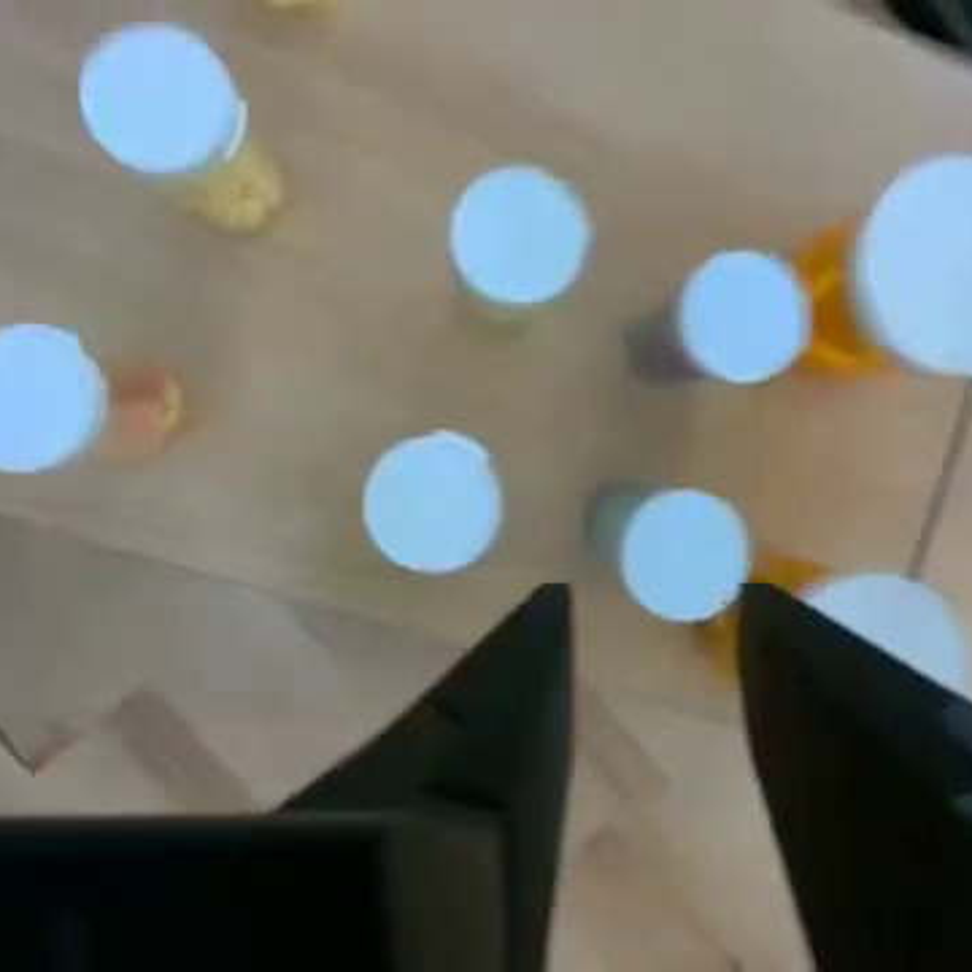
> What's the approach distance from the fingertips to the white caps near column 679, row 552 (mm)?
62 millimetres
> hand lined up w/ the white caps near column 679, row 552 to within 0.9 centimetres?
No
